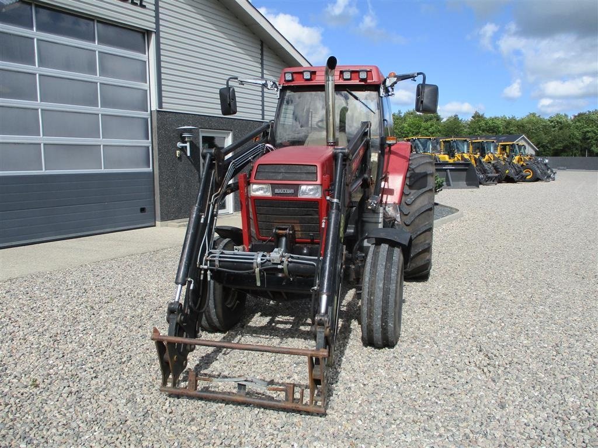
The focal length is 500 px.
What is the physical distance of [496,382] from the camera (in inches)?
148

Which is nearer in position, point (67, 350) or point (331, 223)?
point (331, 223)

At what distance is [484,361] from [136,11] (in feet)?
29.7

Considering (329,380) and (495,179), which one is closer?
(329,380)

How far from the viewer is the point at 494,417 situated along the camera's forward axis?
3.28 m

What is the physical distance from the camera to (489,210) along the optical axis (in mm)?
14680

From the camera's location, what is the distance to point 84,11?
8.85 m

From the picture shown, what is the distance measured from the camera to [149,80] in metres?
10.3

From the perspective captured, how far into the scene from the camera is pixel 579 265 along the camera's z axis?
7.57 meters

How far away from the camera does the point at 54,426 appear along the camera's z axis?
126 inches

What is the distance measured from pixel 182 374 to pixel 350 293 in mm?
2568

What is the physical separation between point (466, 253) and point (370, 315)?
15.8 ft

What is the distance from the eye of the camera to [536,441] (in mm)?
3031

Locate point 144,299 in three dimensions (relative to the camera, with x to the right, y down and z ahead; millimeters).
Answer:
(-1759, 861, 5723)

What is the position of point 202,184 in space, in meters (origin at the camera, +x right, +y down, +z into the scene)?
(-0.77, -0.32, 4.04)

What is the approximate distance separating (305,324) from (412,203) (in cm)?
195

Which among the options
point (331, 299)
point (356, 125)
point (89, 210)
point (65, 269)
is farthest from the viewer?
point (89, 210)

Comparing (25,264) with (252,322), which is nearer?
(252,322)

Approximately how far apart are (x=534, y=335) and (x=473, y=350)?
78 cm

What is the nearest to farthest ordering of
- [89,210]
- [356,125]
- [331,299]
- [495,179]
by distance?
[331,299] → [356,125] → [89,210] → [495,179]

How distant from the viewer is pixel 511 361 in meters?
4.10

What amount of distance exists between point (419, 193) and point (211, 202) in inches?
108

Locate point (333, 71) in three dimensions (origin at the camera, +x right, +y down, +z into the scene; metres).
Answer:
(0.27, -1.21, 3.97)
